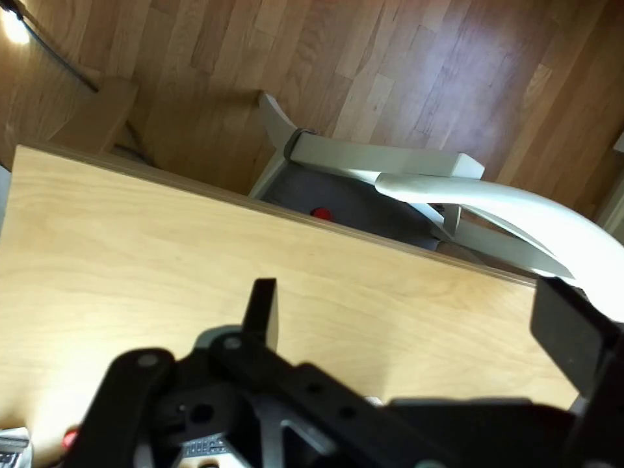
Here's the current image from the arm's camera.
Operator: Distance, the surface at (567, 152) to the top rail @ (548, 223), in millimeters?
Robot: Looks like 1236 mm.
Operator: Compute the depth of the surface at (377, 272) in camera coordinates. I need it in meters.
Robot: Close to 0.62 m.
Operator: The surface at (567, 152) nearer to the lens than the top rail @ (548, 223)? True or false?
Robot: false
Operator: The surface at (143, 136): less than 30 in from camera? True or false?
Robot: false
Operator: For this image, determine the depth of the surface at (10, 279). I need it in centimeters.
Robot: Looks like 49 cm.
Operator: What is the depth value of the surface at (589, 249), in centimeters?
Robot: About 50 cm from the camera.
